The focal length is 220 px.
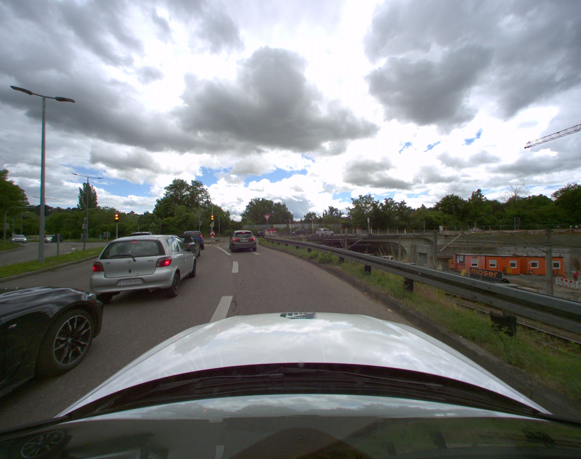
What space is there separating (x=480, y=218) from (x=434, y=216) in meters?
11.9

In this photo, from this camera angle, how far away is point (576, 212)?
52.1 m

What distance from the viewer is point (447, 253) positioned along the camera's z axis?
39303mm

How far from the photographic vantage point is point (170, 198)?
55.4 meters

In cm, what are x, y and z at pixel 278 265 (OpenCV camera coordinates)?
(-54, 154, 956)

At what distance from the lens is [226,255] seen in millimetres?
13576

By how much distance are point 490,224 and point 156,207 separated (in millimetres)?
85154

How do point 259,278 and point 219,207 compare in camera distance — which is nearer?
point 259,278

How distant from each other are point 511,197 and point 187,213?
270ft

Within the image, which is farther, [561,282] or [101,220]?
[101,220]

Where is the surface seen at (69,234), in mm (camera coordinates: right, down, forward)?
(-76738, 1743, 78338)

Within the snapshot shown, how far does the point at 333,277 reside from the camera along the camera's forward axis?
6.90 meters

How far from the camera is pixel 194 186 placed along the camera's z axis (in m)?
54.3

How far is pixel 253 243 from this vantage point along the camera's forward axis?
15.3m

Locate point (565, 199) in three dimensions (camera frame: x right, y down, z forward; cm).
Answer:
(6916, -736, 5421)

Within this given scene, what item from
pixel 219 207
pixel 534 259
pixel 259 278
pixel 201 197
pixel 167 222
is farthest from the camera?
pixel 201 197

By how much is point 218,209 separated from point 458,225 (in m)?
61.5

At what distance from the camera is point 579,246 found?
3817cm

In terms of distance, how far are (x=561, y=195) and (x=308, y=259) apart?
82.1 meters

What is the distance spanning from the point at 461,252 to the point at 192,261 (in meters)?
46.5

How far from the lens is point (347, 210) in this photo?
61.7 metres

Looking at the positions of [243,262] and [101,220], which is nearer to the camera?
[243,262]

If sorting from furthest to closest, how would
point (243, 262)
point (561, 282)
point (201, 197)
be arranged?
1. point (201, 197)
2. point (561, 282)
3. point (243, 262)
